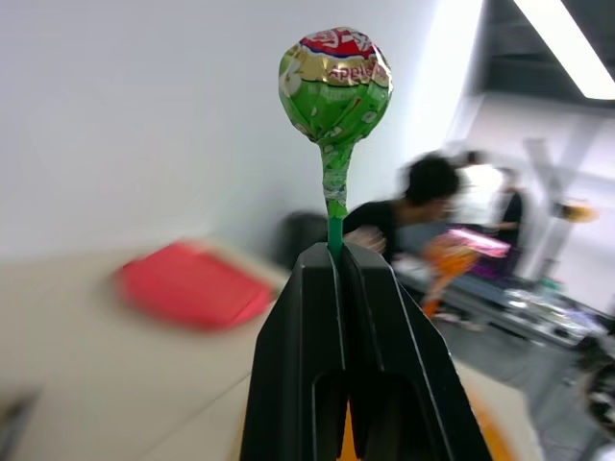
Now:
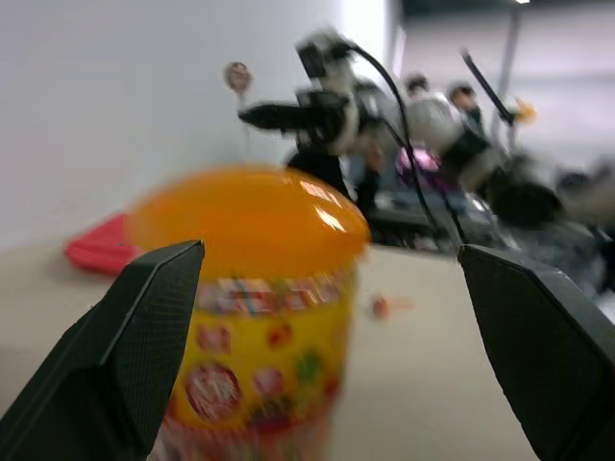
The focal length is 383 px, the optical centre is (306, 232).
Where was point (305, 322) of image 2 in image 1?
out of view
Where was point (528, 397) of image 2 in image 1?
on the gripper
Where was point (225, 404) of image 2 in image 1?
out of view
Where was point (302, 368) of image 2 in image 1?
out of view
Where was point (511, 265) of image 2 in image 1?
on the gripper
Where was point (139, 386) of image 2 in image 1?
on the gripper
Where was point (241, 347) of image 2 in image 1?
out of view
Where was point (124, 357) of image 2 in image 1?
on the gripper
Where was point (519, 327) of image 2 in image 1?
on the gripper
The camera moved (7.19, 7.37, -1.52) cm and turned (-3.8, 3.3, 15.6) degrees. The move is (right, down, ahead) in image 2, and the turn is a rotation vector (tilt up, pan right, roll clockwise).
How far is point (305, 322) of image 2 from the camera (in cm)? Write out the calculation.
Match in image 1: out of view, so can't triangulate
Depth by eye ≈ 17.6 cm
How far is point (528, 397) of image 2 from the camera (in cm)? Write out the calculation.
Match in image 1: it moves with the camera, so can't triangulate
Depth by eye ≈ 7.2 cm
